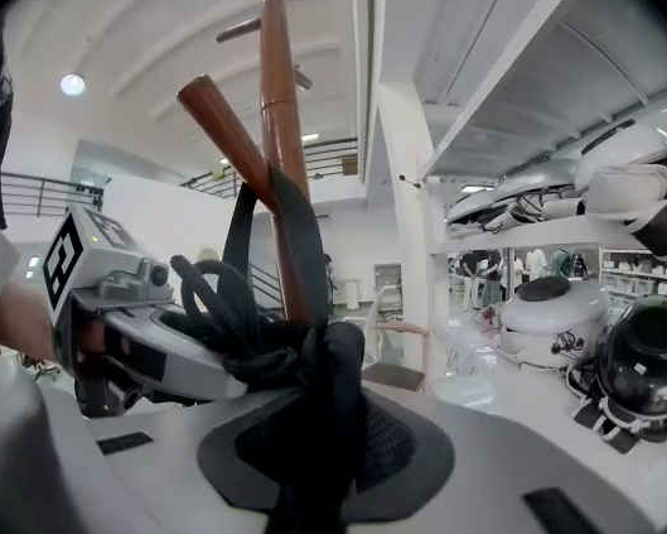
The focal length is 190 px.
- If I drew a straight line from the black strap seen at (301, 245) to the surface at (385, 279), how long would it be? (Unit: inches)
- Best guess: 178.8in.
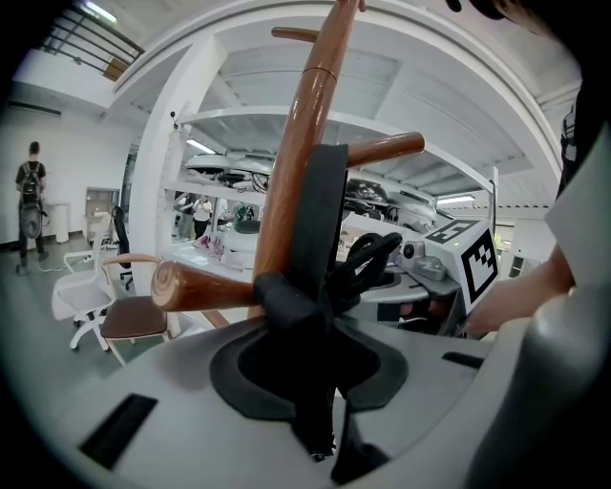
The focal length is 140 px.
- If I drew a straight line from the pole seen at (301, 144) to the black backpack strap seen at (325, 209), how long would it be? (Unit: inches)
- Best guess: 2.1in.
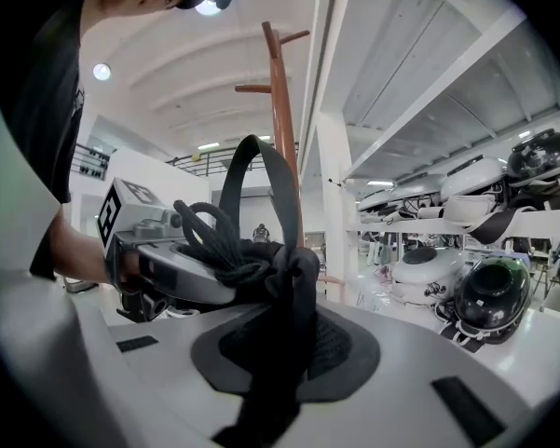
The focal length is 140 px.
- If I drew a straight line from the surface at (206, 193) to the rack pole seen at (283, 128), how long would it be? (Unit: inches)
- Best guess: 108.1in.
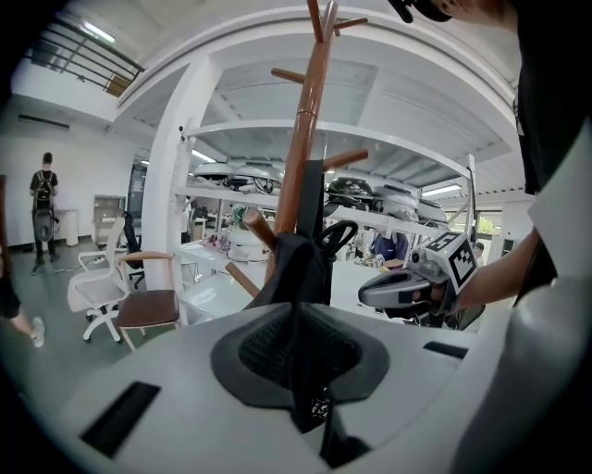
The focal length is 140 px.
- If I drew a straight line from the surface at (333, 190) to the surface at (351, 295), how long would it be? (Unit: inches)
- Best guess: 25.7in.
